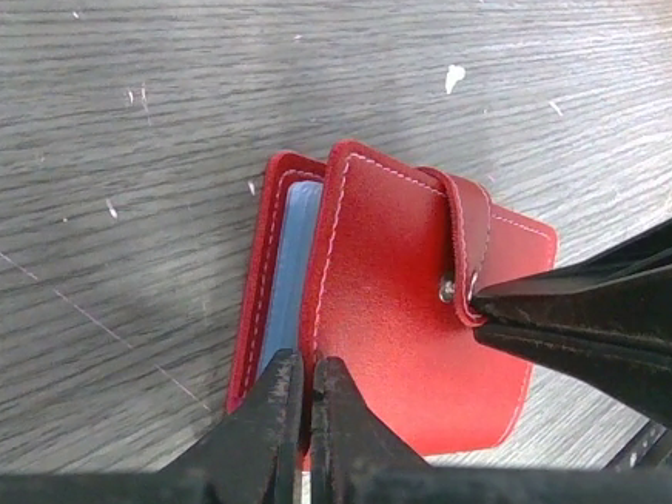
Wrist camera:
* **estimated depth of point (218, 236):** 14.7 cm
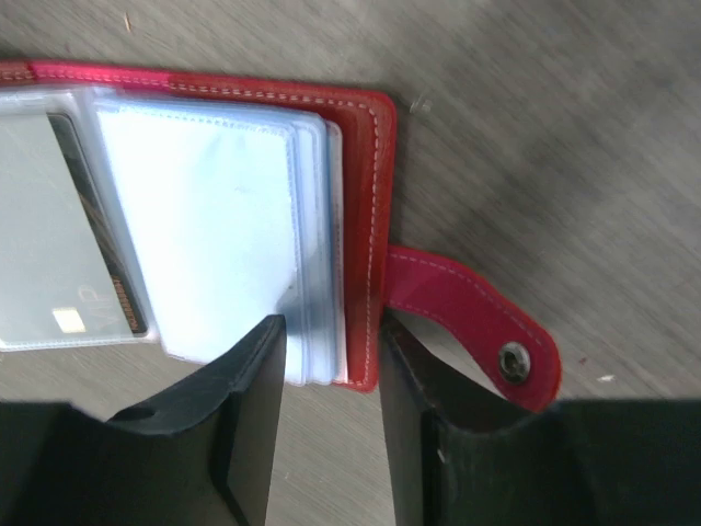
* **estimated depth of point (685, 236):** 10.7 cm
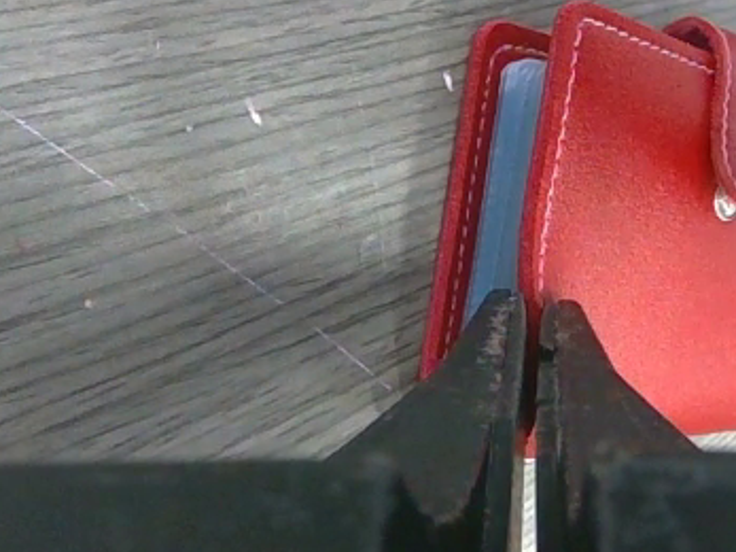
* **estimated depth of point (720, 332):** 16.9 cm
